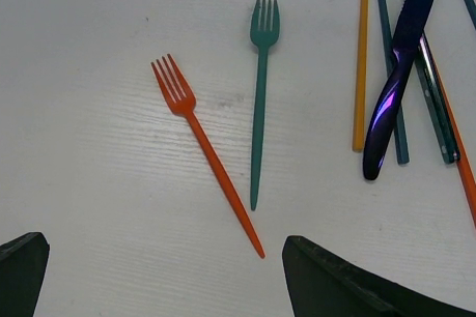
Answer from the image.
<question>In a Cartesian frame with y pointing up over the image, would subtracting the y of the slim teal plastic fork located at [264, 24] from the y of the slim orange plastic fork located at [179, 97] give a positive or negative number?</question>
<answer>negative</answer>
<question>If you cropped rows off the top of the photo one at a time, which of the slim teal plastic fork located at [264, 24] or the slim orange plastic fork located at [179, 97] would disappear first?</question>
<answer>the slim teal plastic fork</answer>
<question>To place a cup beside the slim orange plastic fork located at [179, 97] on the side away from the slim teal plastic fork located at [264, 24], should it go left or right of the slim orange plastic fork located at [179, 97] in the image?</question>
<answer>left</answer>
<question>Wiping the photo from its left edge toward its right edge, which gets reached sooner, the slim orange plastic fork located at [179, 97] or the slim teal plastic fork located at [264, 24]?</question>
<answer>the slim orange plastic fork</answer>
